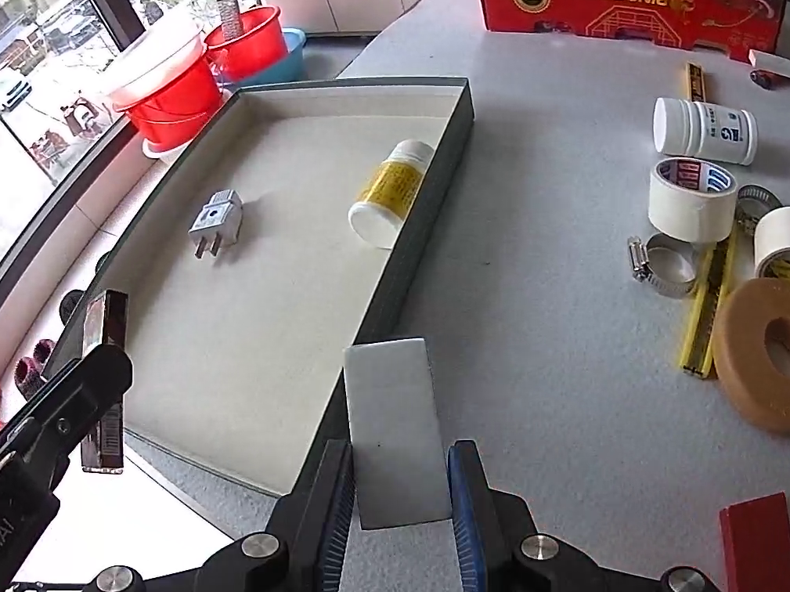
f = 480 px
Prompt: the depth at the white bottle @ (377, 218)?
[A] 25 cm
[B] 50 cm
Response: A

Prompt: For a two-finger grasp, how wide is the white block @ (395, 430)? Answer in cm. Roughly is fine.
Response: 2 cm

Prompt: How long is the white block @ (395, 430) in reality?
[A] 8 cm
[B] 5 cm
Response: B

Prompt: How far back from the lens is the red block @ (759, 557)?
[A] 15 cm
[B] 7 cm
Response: A

